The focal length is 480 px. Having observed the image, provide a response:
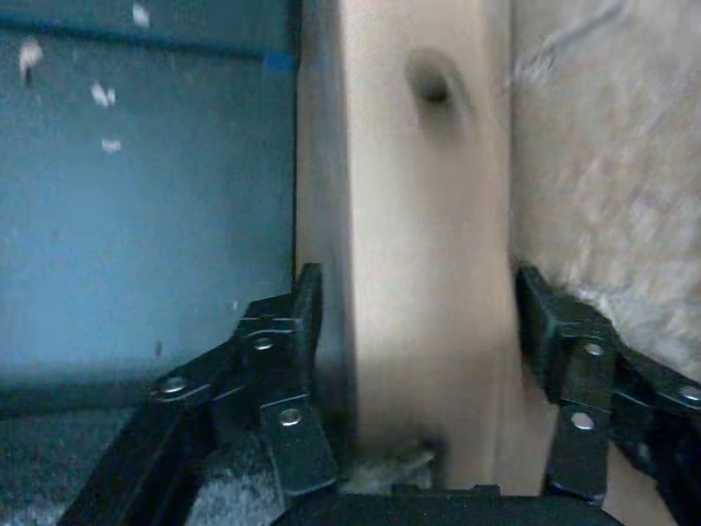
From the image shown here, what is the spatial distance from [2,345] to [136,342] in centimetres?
5.2

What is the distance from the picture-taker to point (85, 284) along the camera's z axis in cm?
22.5

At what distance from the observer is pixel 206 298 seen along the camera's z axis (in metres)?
0.24

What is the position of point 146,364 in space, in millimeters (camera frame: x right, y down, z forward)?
(-95, 48, 232)

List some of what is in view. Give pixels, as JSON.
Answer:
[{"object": "box", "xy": [420, 219]}]

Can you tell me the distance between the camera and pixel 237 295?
0.24 meters

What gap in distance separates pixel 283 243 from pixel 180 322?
61 millimetres

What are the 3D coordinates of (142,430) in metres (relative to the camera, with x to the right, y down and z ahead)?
(-0.038, 0.031, 0.091)

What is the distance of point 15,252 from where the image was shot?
0.22 metres

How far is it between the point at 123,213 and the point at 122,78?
0.06 metres

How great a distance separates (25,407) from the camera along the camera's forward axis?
0.22 metres

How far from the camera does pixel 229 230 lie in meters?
0.24

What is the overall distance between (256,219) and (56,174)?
8.6 centimetres

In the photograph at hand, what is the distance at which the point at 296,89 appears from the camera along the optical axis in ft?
0.78

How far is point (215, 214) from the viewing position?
0.769 ft
